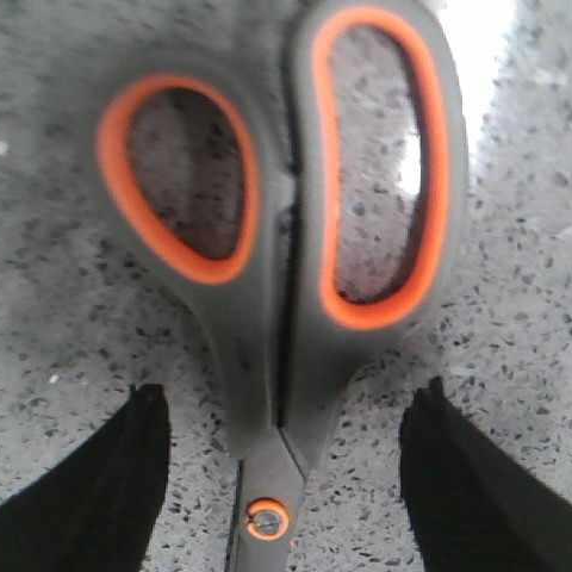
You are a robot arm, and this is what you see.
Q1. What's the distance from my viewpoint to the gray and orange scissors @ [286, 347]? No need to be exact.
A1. I'd estimate 132 mm.

